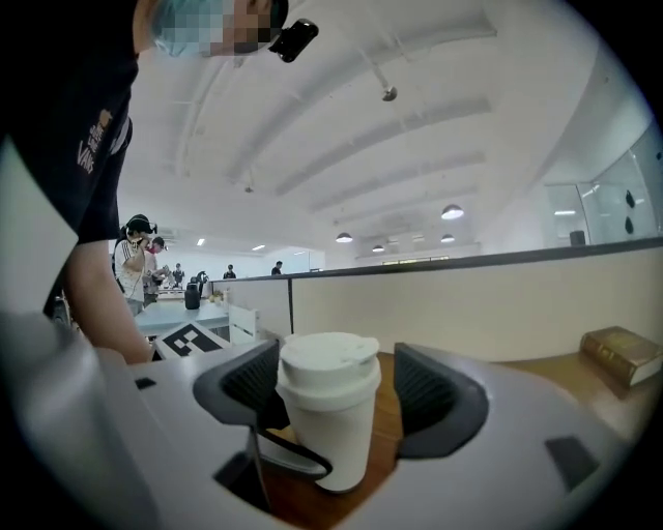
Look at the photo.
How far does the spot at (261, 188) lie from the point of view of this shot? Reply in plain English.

13.0 ft.

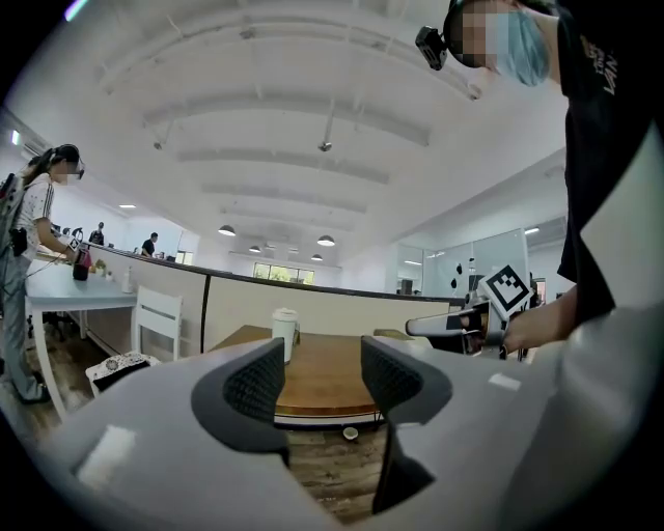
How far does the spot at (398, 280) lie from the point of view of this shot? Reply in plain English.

13.3 ft.

